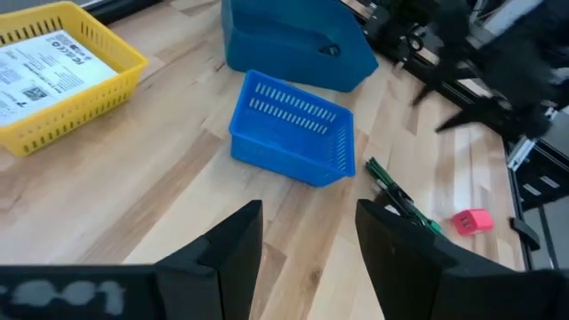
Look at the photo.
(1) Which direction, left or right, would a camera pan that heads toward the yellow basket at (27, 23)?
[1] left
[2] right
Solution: [1] left
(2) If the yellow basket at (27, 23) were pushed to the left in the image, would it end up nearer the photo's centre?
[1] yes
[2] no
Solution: [2] no
